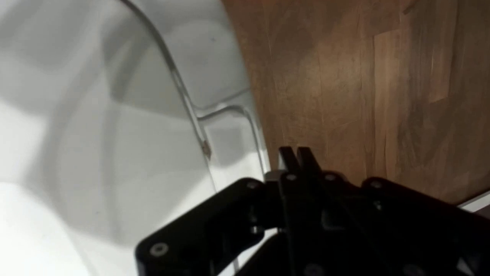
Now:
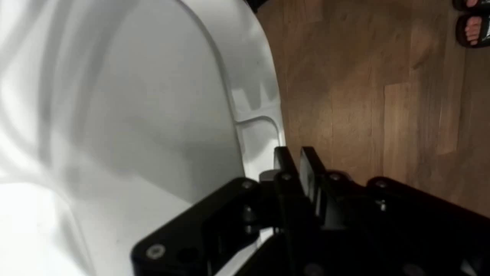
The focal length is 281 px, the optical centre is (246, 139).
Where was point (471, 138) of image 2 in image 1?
[463, 83]
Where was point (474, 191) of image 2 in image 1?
[465, 135]
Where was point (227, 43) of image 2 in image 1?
[169, 19]
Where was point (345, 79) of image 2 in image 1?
[331, 32]
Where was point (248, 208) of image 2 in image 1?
on the gripper
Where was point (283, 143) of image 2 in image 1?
[259, 133]
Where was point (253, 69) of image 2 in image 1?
[209, 50]
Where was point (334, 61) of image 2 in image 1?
[319, 13]
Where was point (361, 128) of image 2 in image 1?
[350, 83]
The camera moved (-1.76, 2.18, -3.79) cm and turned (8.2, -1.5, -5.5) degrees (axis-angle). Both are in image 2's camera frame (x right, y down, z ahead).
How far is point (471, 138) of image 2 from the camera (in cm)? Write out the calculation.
Match in image 1: (463, 83)
Lens distortion: small
Without the rotation = (463, 83) rotated by (-8.2, 1.5, 5.5) degrees = (475, 145)
Parallax in y = 145 - 138 = 7 px, too small to triangulate
Estimated depth ≈ 108.1 cm
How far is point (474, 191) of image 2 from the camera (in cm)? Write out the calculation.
Match in image 1: (465, 135)
Lens distortion: small
Without the rotation = (465, 135) rotated by (-8.2, 1.5, 5.5) degrees = (478, 198)
Parallax in y = 198 - 191 = 7 px, too small to triangulate
Estimated depth ≈ 115.3 cm
